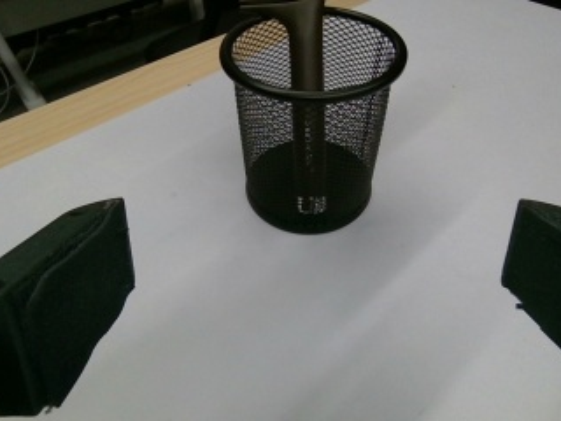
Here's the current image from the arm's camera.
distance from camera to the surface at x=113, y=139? 29.4 cm
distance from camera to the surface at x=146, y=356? 18.3 cm
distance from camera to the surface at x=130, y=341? 18.9 cm
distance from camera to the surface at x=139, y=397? 17.2 cm
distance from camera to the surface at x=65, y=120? 34.4 cm
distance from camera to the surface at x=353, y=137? 18.5 cm
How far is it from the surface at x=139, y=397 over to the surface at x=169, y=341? 2.7 cm
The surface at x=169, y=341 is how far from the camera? 18.8 cm
